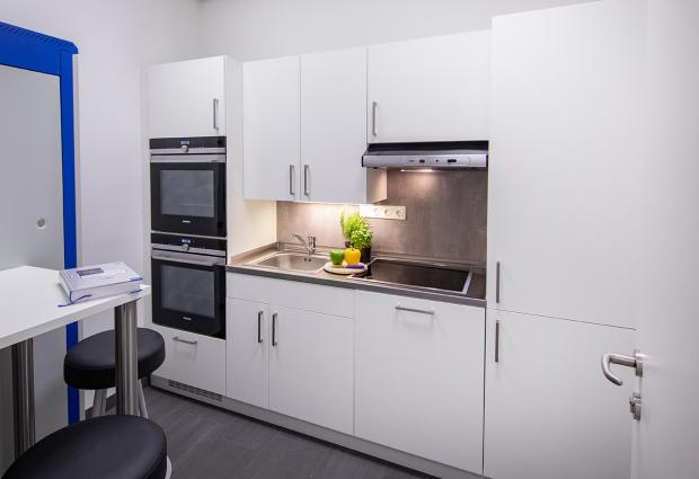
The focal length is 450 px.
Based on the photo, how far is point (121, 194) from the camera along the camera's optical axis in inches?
110

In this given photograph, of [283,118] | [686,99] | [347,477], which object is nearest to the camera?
[686,99]

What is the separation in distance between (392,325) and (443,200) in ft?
2.70

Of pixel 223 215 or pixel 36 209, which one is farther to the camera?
pixel 223 215

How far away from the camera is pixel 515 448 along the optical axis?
198 centimetres

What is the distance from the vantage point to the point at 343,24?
2795mm

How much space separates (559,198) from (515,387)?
819 millimetres

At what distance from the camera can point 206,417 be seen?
2.68 meters

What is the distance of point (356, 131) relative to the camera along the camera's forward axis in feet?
7.78

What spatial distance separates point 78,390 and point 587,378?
2.20 m

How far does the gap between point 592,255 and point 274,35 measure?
239cm

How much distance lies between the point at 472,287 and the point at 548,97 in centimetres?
92

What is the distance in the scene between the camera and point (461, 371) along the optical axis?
2051 millimetres

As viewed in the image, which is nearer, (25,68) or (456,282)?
(25,68)

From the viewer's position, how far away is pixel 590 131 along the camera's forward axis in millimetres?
1750

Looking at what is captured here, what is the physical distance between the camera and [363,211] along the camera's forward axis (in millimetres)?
2832

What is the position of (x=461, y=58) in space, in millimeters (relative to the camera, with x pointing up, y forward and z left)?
(840, 2098, -519)

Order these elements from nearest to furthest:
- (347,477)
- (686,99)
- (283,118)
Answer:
(686,99) → (347,477) → (283,118)

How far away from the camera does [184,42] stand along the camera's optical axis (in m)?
3.18

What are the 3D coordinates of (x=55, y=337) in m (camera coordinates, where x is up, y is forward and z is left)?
(-0.41, 1.91, 1.24)

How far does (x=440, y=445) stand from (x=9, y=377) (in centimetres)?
179

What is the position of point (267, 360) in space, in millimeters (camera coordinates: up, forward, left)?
(-678, 2547, 459)
